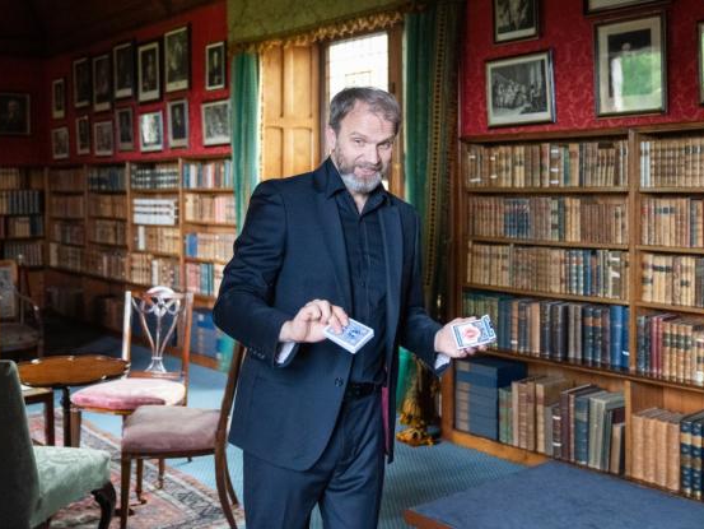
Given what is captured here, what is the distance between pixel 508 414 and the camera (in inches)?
213

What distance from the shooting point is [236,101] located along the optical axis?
25.7 feet

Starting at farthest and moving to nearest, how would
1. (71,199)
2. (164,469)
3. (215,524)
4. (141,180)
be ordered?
(71,199), (141,180), (164,469), (215,524)

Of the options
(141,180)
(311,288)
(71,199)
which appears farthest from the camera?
(71,199)

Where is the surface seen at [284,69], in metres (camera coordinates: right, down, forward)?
(-0.57, -1.66, 7.69)

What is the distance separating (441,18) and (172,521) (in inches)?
136

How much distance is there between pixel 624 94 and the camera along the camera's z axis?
4911mm

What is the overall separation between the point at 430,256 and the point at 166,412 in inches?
85.8

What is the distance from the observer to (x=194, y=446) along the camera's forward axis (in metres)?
4.14

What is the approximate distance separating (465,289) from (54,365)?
8.37 ft

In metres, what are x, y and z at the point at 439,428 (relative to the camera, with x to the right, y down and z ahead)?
(0.58, 1.09, 5.98)

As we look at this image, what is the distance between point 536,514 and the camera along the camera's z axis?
2.75 meters

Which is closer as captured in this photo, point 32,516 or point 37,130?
point 32,516

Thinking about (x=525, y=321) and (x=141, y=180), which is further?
(x=141, y=180)

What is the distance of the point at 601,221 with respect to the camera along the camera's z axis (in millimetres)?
5005

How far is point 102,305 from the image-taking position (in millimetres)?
10335

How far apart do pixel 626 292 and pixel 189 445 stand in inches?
96.6

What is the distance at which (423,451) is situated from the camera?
18.4 feet

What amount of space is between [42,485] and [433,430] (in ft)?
10.3

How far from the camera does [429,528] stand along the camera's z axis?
2.71m

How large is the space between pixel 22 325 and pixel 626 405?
547cm

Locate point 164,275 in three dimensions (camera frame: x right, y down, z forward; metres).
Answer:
(-1.88, 0.11, 9.08)

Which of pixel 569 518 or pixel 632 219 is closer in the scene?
pixel 569 518
